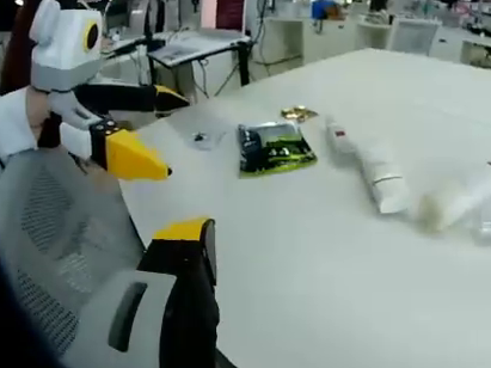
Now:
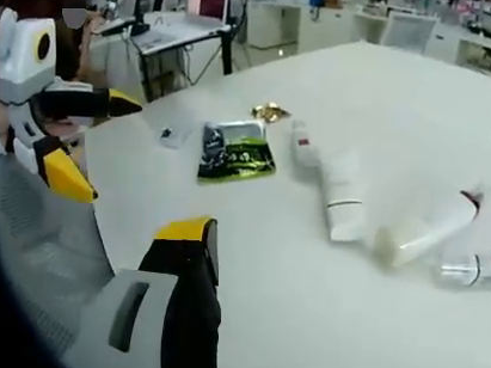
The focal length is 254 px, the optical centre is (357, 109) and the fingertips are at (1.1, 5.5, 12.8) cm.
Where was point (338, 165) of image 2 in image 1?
[374, 150]
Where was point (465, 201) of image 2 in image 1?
out of view
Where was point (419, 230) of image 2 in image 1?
[457, 195]
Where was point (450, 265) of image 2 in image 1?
[489, 222]
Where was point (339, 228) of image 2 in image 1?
[386, 201]
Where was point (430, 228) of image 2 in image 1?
[466, 194]
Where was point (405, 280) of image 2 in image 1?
[448, 241]
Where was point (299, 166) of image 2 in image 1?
[336, 154]
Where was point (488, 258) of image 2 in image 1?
out of view
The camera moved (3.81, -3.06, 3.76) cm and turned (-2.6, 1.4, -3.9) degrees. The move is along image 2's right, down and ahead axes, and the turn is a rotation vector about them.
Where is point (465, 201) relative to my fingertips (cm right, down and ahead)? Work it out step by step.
Match in image 1: out of view, so can't triangulate
Depth by eye ≈ 27.1 cm
Right of the camera ≈ 13.0 cm
Down from the camera ≈ 11.0 cm
From the fingertips = (right, down, depth) − fingertips = (13.0, 11.0, 27.1) − (1.1, 5.5, 12.8) = (11.9, 5.5, 14.3) cm
Between the fingers? no
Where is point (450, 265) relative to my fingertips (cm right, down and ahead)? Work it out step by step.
Match in image 1: (489, 222)
Lens distortion: too large to triangulate
Depth by eye ≈ 20.5 cm
Right of the camera ≈ 9.3 cm
Down from the camera ≈ 15.5 cm
From the fingertips = (right, down, depth) − fingertips = (9.3, 15.5, 20.5) − (1.1, 5.5, 12.8) = (8.2, 10.0, 7.7) cm
Between the fingers? no
